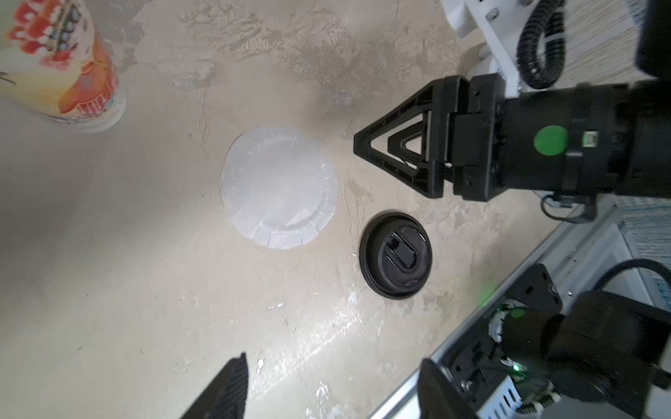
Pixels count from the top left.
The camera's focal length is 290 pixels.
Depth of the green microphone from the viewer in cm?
Green microphone not found.
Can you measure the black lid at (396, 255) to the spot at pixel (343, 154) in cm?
11.7 centimetres.
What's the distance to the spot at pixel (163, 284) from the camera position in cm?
24.6 centimetres.
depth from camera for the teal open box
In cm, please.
Not in the image.
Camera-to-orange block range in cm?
Not visible.
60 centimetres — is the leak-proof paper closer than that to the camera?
Yes.
